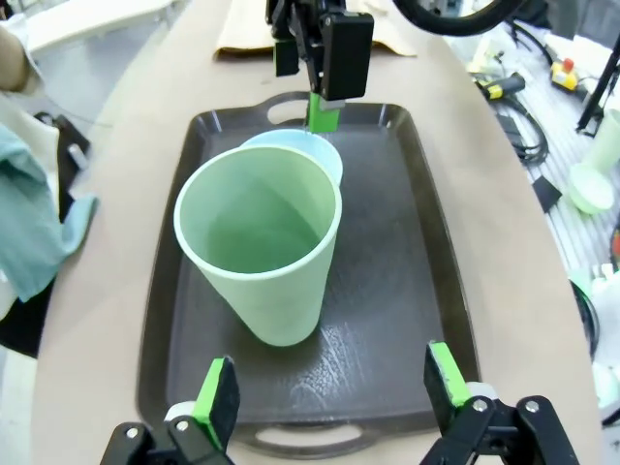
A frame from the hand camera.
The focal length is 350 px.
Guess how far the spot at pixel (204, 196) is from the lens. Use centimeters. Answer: 19.7
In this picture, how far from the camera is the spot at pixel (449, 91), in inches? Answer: 20.0
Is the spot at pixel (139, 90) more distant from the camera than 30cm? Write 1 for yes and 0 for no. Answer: 1
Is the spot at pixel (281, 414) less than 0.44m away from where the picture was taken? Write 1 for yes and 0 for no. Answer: 1
